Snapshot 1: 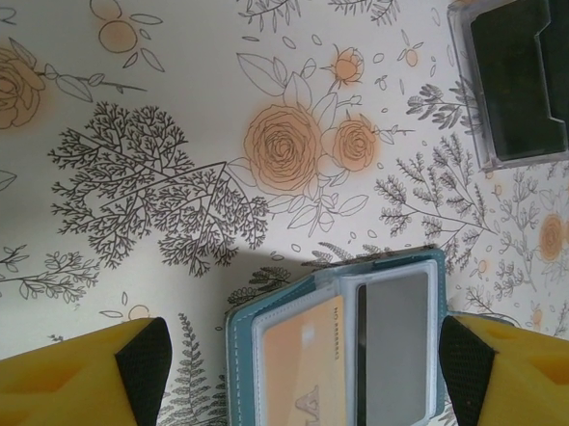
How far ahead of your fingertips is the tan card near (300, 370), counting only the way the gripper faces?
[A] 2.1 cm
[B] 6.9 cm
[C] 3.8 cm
C
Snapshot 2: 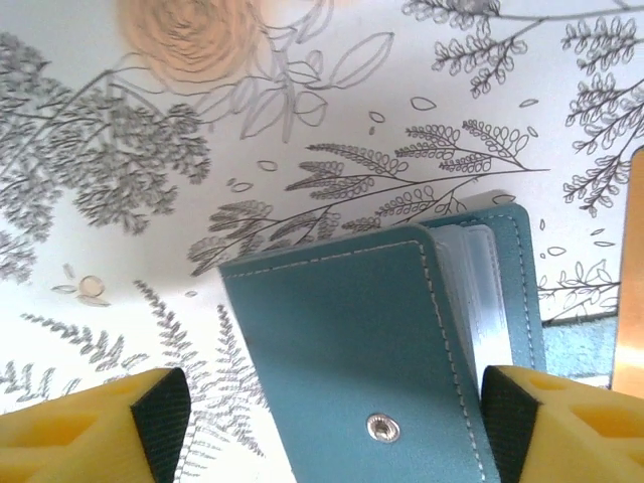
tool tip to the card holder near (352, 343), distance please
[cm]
1.1 cm.
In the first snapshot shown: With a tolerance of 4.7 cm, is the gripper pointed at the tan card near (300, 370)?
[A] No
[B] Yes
A
